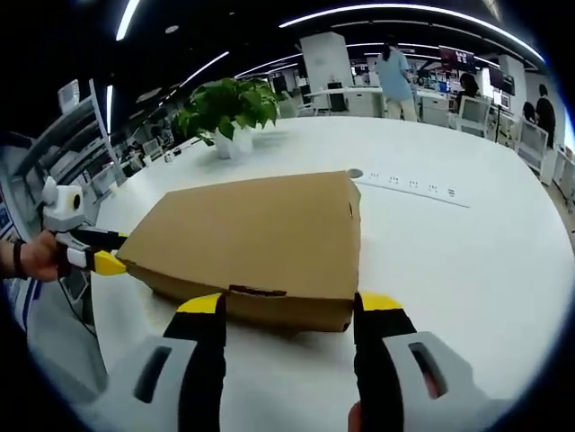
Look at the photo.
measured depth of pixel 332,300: 9.5cm
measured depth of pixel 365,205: 29.0cm
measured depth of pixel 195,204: 21.2cm
